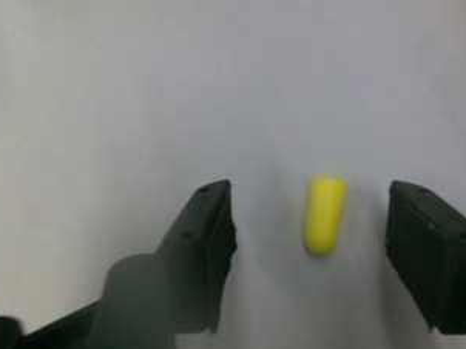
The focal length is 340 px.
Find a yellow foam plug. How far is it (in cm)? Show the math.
Location: (326, 213)
Endpoints: (317, 254), (330, 178)
Size in pixels = sqrt((330 - 317)^2 + (254 - 178)^2) = 77 px
Physical size: about 2.5 cm
Distance = focal length * physical size / size in pixels = 340 * 2.5 / 77 = 11.0 cm
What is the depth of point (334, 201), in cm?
10.8
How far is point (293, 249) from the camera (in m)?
0.117
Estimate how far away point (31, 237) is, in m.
0.129
